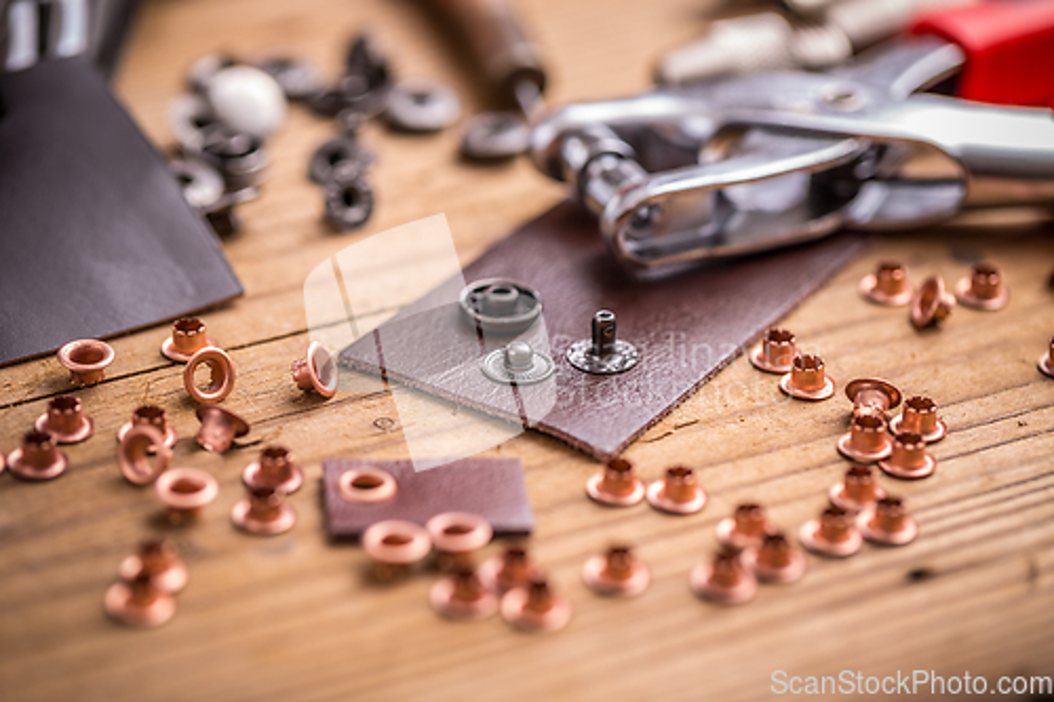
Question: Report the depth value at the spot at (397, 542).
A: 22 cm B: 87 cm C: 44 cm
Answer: A: 22 cm

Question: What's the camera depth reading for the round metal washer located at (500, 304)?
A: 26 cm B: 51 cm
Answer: A: 26 cm

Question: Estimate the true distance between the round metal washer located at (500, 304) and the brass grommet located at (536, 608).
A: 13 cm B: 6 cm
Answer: B: 6 cm

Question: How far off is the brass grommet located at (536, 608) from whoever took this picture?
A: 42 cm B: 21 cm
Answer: B: 21 cm

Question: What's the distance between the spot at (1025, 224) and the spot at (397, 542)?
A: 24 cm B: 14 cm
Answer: B: 14 cm

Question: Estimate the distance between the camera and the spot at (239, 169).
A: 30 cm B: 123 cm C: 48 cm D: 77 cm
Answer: A: 30 cm

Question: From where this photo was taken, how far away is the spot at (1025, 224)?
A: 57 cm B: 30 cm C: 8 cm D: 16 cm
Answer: B: 30 cm

